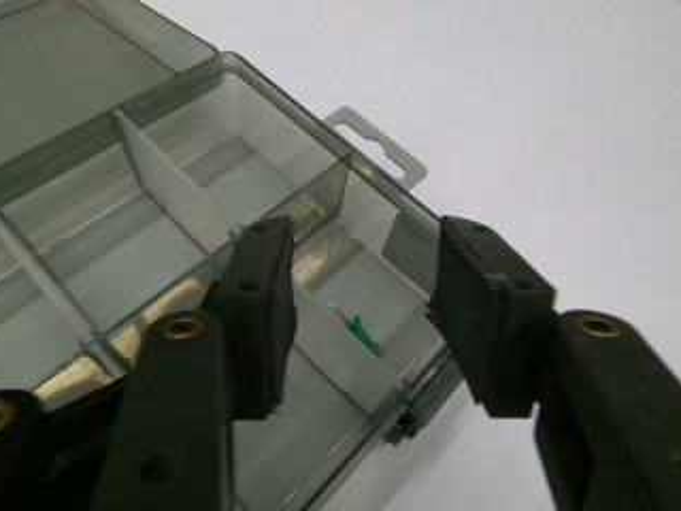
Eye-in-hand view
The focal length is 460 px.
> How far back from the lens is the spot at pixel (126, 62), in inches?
Approximately 8.0 inches.
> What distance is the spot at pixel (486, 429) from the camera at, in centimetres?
The camera is 15.7 centimetres from the spot at pixel (486, 429).
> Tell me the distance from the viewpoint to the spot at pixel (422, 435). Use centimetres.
Around 15.3 centimetres.
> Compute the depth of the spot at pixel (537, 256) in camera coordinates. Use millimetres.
That's 194 millimetres.
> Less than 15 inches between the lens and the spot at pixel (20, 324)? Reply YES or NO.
YES
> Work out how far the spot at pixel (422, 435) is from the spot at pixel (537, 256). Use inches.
Roughly 3.6 inches in a straight line.
